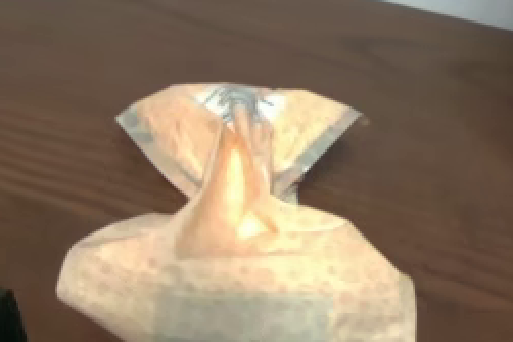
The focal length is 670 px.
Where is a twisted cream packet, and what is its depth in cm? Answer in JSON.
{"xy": [240, 285], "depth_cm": 25.9}
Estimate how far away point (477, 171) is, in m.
0.420
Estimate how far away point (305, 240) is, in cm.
28.1
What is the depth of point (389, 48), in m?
0.540
